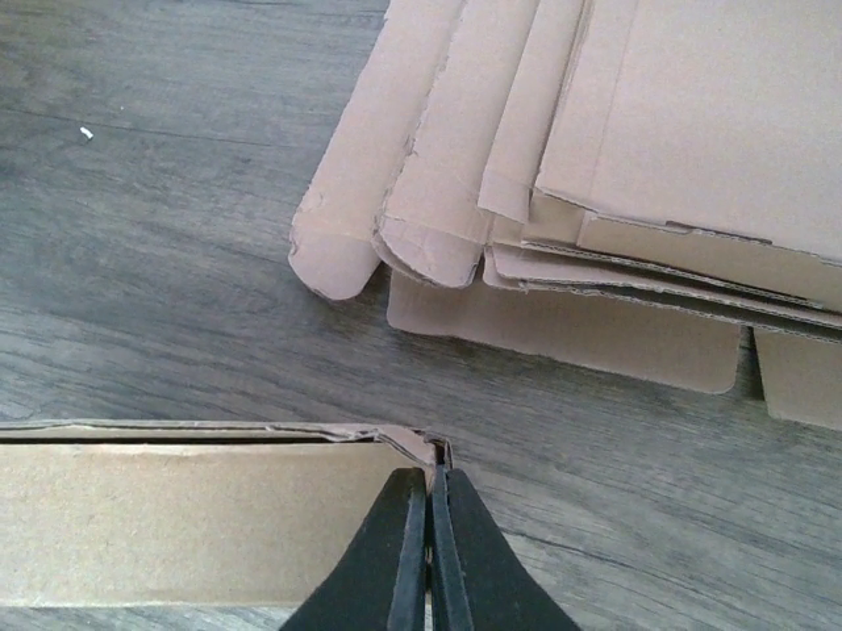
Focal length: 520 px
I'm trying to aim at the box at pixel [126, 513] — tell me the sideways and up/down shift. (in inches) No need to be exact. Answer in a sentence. To center the box at pixel [126, 513] on the tool axis, the gripper moves 2 inches left and 0 inches down.
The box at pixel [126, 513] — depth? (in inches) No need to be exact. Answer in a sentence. Seen from the camera, the box at pixel [126, 513] lies at a depth of 4 inches.
